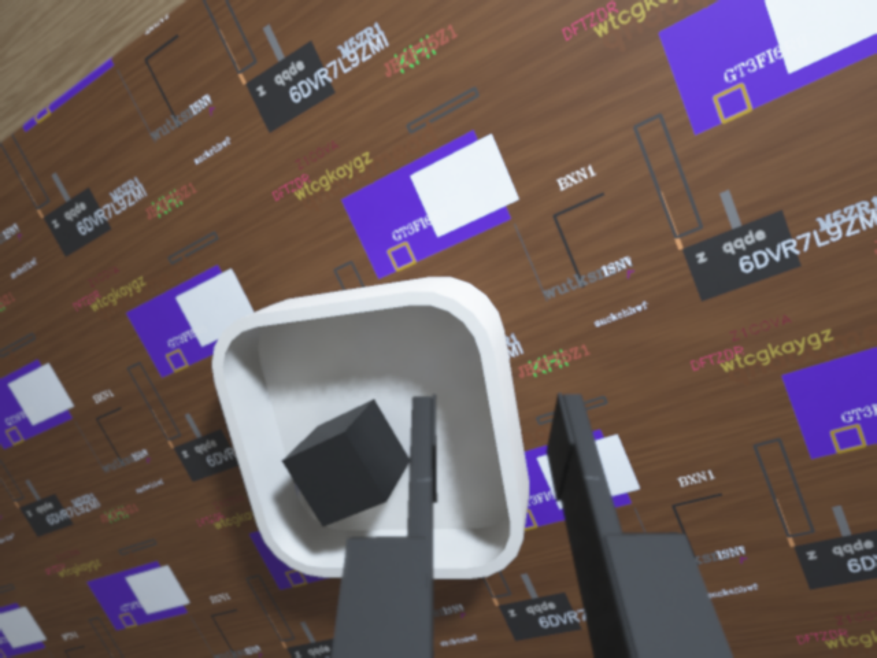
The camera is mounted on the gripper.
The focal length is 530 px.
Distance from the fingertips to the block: 13.6cm.
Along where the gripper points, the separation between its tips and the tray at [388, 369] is 11.2cm.
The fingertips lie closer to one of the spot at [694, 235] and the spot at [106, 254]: the spot at [694, 235].
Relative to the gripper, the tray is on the left.
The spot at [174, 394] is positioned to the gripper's left.
